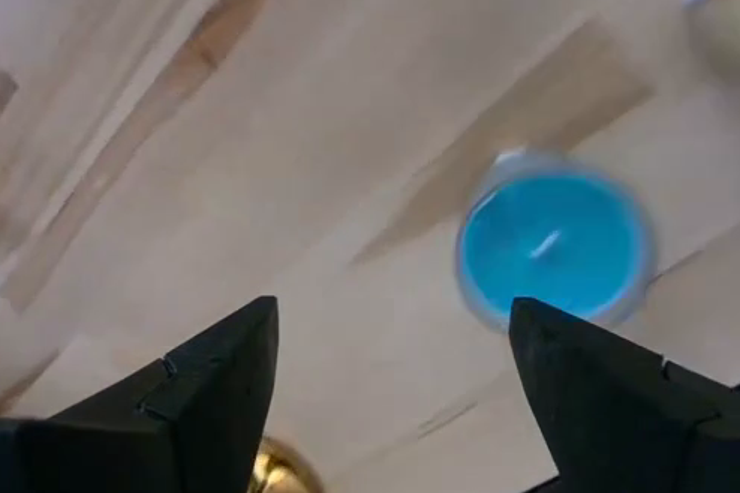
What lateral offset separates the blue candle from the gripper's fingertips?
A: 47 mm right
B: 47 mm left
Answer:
A
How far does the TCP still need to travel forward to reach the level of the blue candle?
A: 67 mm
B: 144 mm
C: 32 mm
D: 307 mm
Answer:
C
